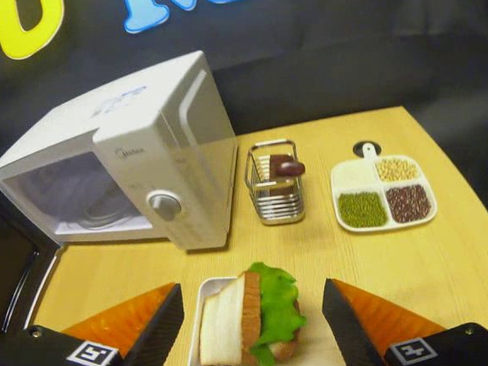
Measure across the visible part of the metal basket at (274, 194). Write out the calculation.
True size ≈ 7.3 cm
Opposite edges: (247, 186), (300, 179)
Apparent size = √((300 - 247)² + (186 - 179)²) = 53 px
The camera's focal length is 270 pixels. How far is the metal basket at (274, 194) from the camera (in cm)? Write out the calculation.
Depth = focal length · true size / apparent size = 270 · 7.3 / 53 = 37.2 cm
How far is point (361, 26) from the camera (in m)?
0.472
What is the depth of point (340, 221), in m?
0.360
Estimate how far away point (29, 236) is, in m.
0.398
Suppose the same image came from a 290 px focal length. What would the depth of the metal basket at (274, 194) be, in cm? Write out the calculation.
Depth = focal length · true size / apparent size = 290 · 7.3 / 53 = 39.9 cm
